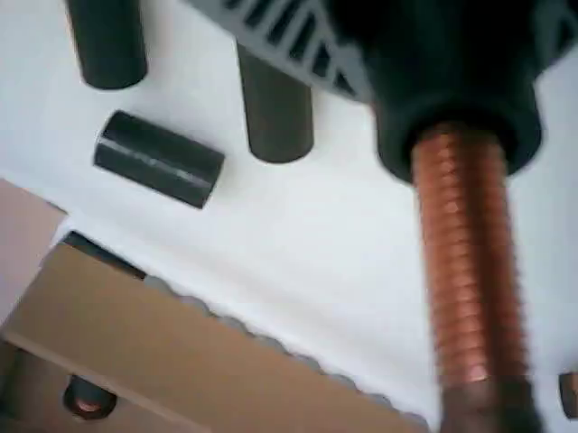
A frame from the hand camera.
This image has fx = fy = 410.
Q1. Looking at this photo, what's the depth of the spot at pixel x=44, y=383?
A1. 17.7 cm

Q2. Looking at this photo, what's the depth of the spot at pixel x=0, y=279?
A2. 19.7 cm

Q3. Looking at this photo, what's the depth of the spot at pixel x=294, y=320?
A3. 21.0 cm

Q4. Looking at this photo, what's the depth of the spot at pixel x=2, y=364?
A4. 17.5 cm

